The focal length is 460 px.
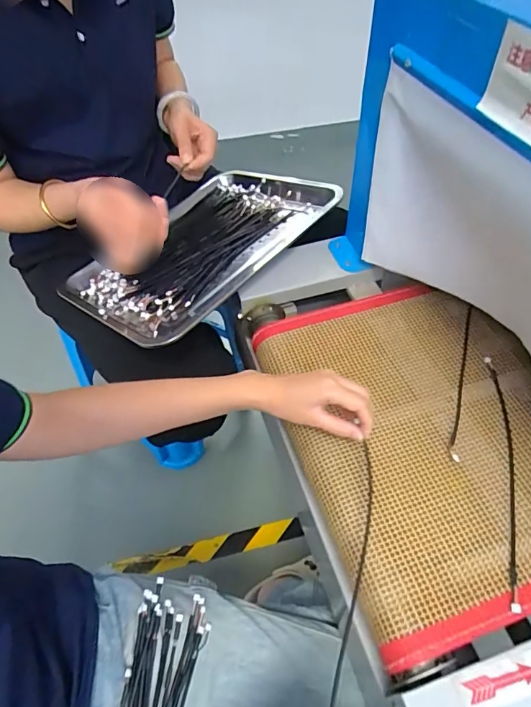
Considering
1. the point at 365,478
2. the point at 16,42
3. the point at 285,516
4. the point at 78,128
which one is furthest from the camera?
the point at 285,516

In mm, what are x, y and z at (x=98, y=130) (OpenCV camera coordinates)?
(-252, -337, 691)

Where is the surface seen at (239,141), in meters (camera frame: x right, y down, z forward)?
(-0.115, -0.931, 2.005)

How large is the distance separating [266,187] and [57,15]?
37.1 centimetres

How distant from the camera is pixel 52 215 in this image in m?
0.625

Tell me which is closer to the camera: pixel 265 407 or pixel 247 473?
pixel 265 407

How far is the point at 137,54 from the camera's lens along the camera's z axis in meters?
0.719

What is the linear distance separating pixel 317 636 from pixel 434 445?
25.5 centimetres

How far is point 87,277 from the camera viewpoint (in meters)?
0.713

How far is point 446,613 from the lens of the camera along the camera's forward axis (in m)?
0.396

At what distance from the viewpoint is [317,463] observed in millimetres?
505

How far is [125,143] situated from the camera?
71.2 centimetres

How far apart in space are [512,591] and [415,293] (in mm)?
369

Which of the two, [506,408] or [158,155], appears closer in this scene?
[506,408]

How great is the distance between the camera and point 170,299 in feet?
2.060

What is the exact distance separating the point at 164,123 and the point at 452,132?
556 millimetres

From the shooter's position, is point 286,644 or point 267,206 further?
point 267,206

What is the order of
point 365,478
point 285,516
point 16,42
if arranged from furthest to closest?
point 285,516, point 16,42, point 365,478

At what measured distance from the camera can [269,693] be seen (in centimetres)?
45.9

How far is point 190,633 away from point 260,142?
198.6 centimetres

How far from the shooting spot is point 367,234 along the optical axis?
0.679 meters

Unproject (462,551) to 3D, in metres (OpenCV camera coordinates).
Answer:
(0.183, 0.185, 0.426)

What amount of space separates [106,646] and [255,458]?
28.96 inches
